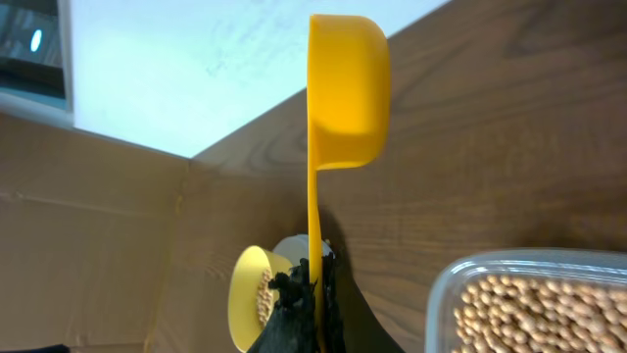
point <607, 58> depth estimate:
22.4 centimetres.
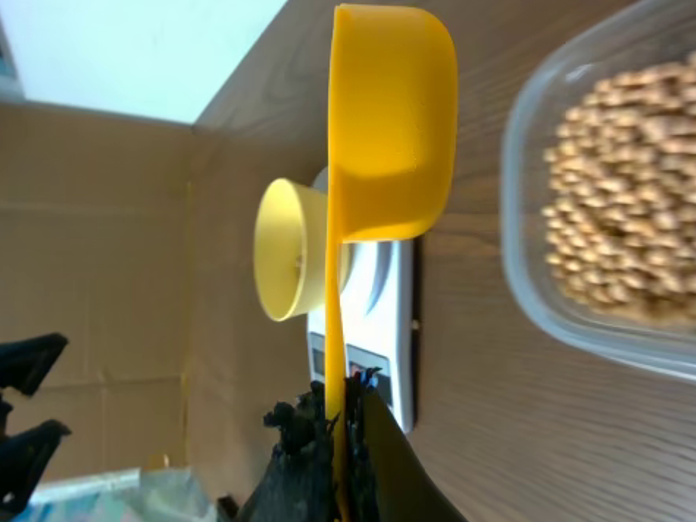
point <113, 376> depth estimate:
104.8 centimetres.
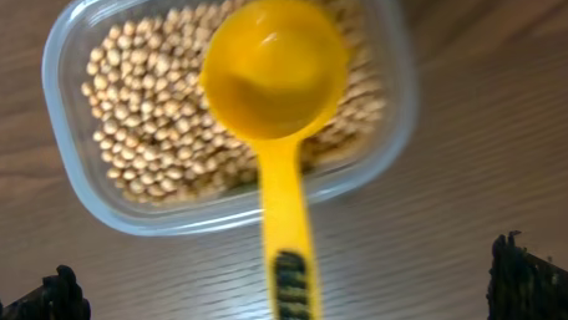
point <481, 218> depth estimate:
24.0 centimetres.
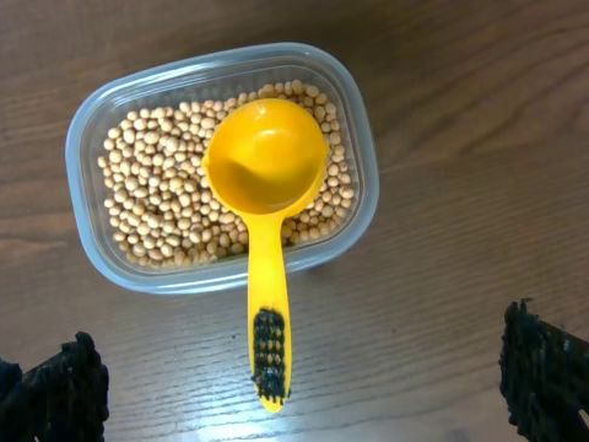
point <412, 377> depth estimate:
27.5 centimetres.
